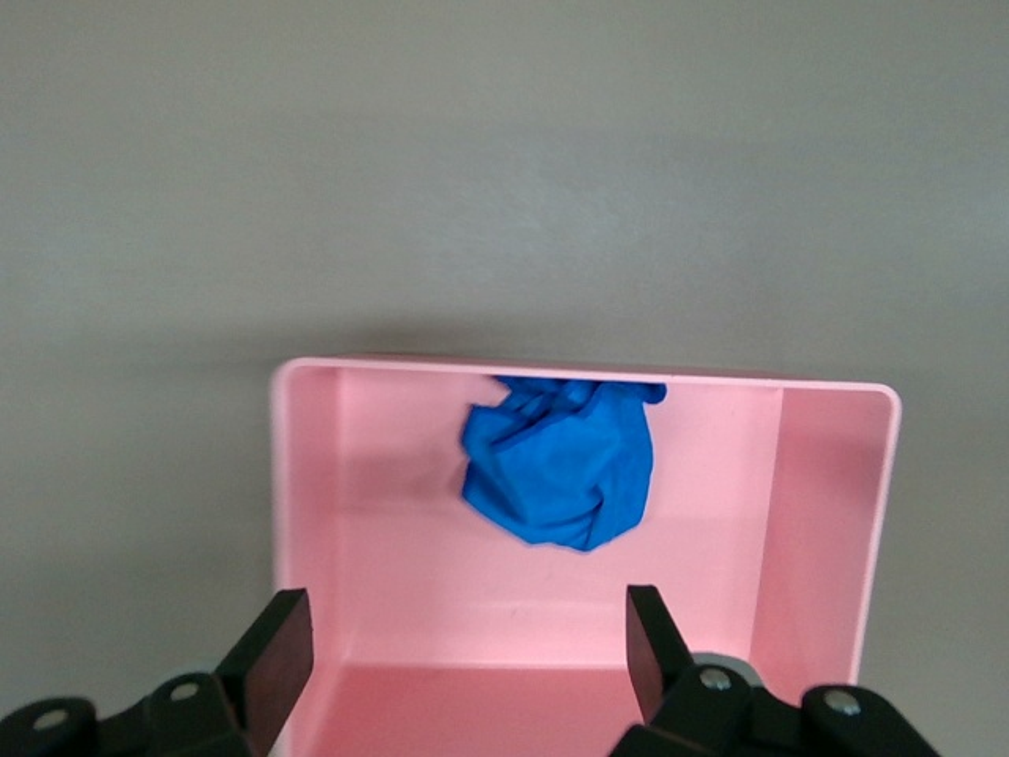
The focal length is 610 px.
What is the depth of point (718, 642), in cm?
44.7
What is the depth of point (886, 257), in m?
0.410
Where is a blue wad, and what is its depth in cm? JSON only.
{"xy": [560, 466], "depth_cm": 36.9}
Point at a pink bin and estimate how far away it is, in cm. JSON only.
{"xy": [820, 521], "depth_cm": 37.8}
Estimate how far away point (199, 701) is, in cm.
10.3
